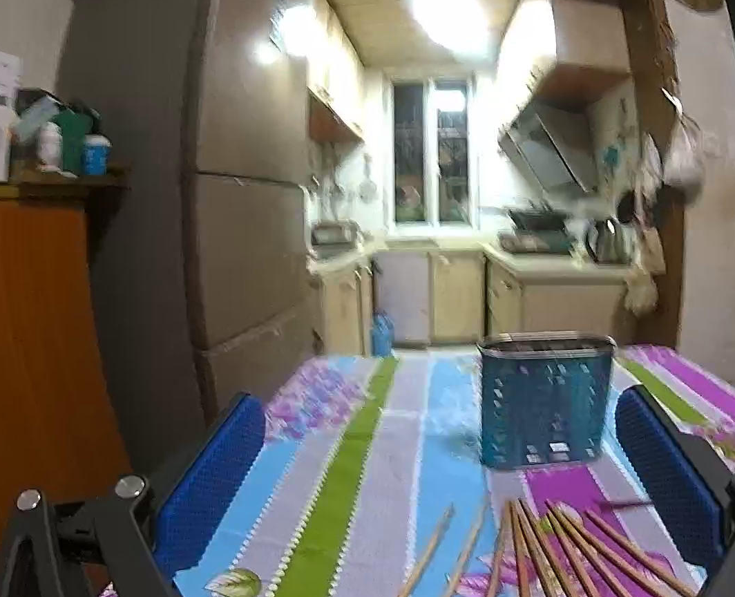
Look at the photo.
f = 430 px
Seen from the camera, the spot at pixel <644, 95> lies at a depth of 128 centimetres.
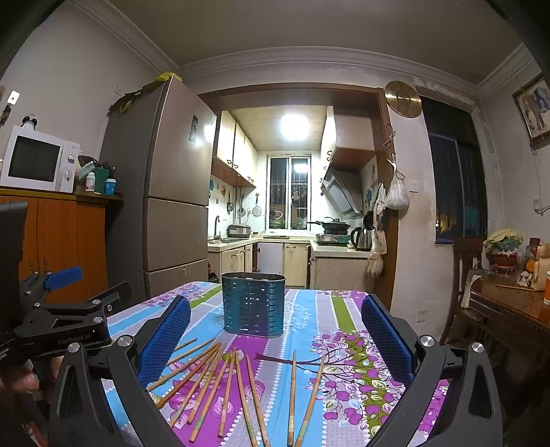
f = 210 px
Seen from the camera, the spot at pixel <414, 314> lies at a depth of 129 centimetres.
